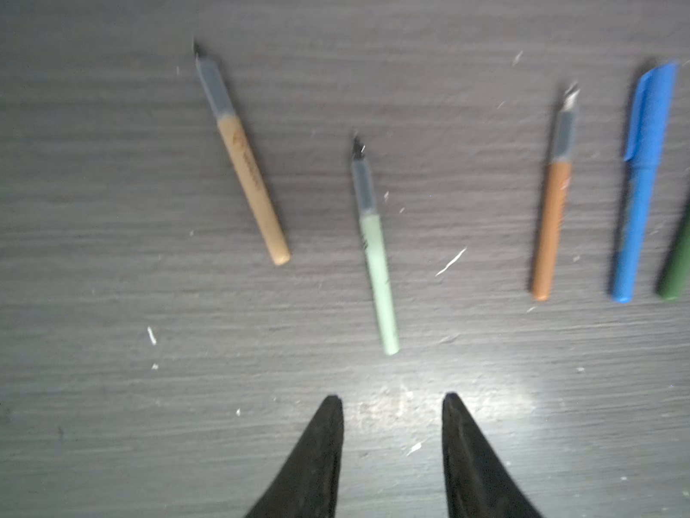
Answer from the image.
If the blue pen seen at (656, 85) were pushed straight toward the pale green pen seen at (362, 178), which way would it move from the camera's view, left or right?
Left
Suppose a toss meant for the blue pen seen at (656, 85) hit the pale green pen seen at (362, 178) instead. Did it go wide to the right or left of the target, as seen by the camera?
Left
